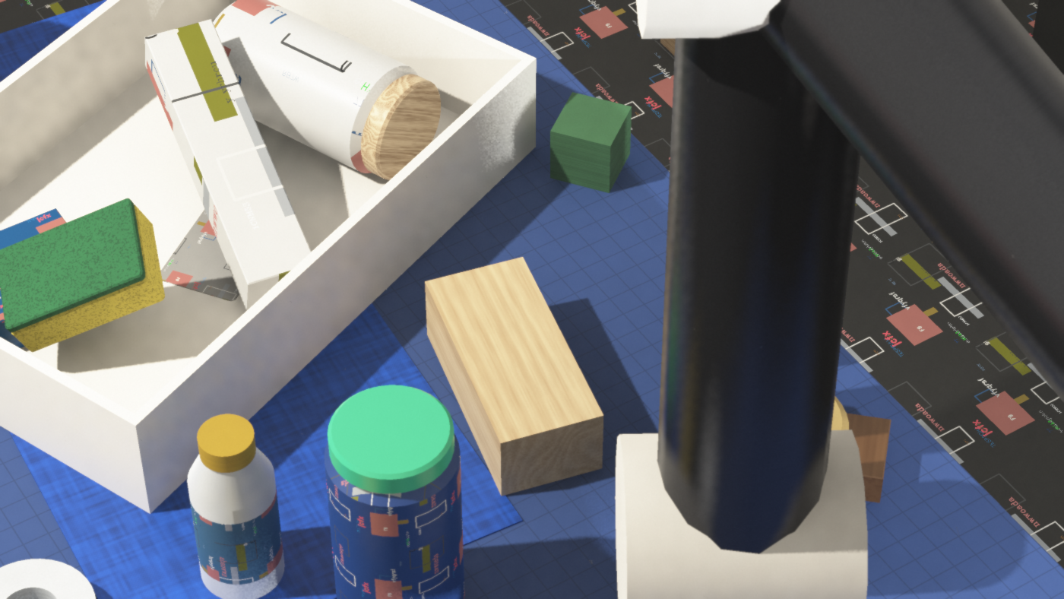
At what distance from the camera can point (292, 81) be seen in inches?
63.93

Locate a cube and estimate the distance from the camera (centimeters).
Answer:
(590,142), 162.3 centimeters

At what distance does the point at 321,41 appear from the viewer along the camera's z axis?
1633 millimetres

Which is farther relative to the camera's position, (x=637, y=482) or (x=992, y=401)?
(x=992, y=401)

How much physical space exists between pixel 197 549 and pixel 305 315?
17.3 cm

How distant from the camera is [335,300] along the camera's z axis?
1.538 meters

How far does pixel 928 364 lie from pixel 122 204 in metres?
1.478

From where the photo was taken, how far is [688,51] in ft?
3.360

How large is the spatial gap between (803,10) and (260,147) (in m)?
0.674

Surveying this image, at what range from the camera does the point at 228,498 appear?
1358 mm

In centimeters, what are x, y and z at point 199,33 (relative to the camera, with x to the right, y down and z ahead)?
(-20.9, -16.7, 161.6)

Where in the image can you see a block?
(514, 376)

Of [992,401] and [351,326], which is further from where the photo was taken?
[992,401]

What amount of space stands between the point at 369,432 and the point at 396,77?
37.0 cm

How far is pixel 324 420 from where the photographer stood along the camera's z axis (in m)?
1.510

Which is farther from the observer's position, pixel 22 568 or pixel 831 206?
pixel 22 568

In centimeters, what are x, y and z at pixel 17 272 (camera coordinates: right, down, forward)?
(-30.2, -1.6, 150.9)

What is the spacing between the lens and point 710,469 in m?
1.157

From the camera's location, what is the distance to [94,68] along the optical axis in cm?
167.4
